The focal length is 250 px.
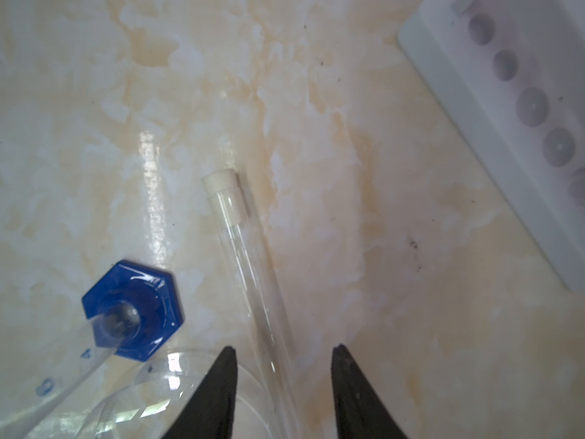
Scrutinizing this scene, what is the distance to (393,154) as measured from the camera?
122 millimetres

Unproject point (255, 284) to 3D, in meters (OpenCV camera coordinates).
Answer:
(-0.018, 0.030, 0.118)

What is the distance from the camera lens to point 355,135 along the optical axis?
120 millimetres

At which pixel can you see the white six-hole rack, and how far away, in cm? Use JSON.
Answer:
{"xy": [526, 113], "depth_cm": 10.7}

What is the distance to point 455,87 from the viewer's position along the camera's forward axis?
115mm

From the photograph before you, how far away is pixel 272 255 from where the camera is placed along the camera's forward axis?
4.65 inches

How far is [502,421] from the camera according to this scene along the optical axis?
137mm

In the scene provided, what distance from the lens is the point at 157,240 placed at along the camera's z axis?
0.112 meters

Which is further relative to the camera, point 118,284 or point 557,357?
point 557,357

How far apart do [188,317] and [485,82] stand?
165mm

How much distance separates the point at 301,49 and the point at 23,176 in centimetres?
13.6

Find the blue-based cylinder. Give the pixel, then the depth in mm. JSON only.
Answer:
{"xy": [137, 304], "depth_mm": 104}

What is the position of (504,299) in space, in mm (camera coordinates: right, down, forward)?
(111, 39, 133)

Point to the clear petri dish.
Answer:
(147, 399)

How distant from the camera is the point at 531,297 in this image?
0.135m

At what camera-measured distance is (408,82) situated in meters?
0.121

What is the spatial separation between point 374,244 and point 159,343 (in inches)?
4.34

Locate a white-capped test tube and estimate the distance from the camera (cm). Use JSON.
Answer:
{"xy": [253, 258], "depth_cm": 11.7}

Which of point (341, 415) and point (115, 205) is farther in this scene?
point (115, 205)

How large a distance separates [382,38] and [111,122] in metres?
0.131

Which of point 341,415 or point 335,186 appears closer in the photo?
point 341,415
